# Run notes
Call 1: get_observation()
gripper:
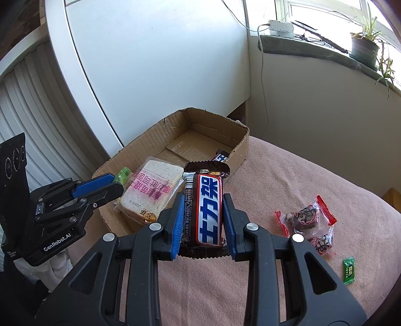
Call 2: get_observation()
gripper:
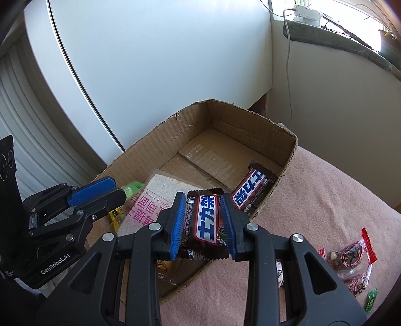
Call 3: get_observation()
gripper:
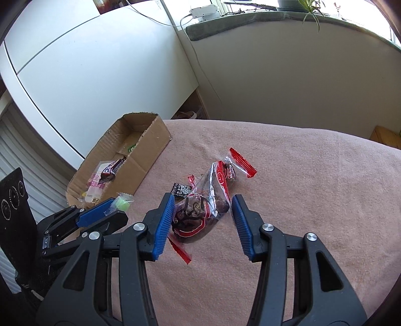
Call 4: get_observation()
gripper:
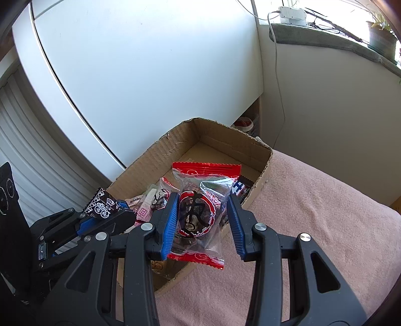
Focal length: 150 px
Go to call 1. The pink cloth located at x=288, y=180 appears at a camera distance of 229 millimetres.
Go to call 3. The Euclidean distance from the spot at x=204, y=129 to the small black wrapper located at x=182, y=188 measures 131 millimetres.
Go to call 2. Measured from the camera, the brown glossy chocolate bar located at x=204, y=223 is 113 millimetres away.
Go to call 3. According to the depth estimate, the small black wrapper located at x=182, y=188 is 226 millimetres from the camera.
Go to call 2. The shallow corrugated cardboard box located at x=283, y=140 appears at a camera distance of 173 millimetres.
